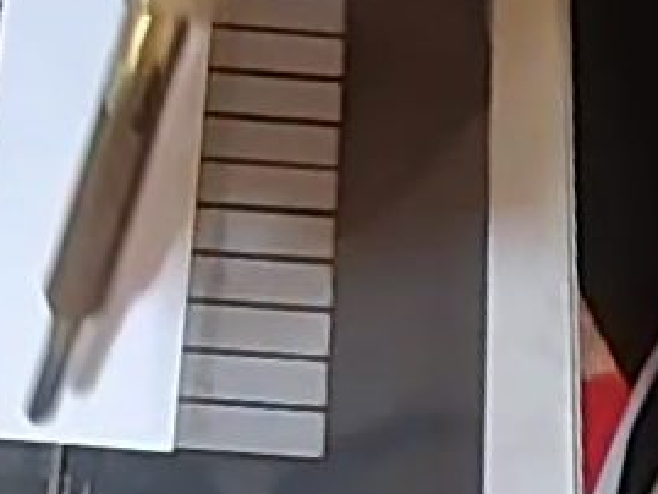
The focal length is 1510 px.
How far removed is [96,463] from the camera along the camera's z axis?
22.6 cm

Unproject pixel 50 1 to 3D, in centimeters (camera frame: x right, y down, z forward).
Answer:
(-4.6, -4.1, 24.8)

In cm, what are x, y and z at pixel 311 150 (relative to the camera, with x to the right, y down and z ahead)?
(-0.3, -1.6, 24.6)

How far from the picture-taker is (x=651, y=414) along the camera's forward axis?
15.88 inches

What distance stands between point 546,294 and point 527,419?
20mm

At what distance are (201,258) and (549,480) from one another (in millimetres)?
64

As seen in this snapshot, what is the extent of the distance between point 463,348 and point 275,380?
2.9 centimetres

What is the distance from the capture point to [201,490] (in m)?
0.226

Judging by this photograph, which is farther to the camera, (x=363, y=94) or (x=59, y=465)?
(x=363, y=94)

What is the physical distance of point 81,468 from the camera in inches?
8.87

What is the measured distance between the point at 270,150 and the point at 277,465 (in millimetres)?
52

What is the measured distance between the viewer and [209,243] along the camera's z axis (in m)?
0.239

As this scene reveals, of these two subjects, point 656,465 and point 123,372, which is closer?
point 123,372

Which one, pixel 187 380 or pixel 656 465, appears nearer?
pixel 187 380

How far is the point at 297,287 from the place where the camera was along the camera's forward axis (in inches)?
9.37

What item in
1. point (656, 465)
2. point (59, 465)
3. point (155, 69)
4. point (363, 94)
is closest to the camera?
point (155, 69)

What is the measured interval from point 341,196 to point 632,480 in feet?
0.620

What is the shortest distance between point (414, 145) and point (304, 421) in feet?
0.159

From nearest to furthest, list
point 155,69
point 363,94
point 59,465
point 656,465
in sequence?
point 155,69 < point 59,465 < point 363,94 < point 656,465

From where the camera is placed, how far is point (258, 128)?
246 millimetres

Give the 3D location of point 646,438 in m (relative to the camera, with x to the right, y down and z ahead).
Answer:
(0.083, 0.050, 0.403)

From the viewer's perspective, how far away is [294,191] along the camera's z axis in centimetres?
24.3

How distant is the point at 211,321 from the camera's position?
0.235 meters
